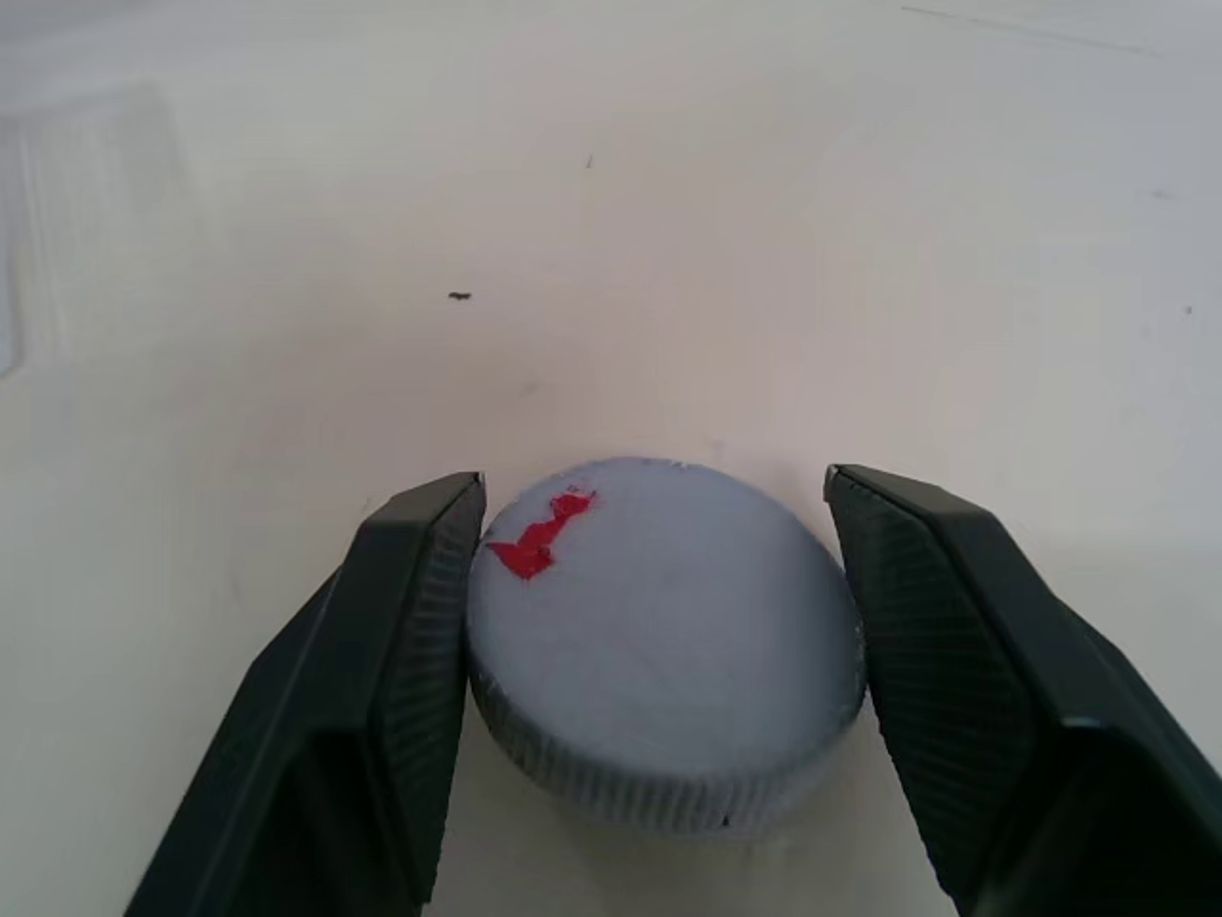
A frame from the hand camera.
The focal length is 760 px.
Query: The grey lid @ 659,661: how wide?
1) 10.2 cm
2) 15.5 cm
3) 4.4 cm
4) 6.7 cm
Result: 3) 4.4 cm
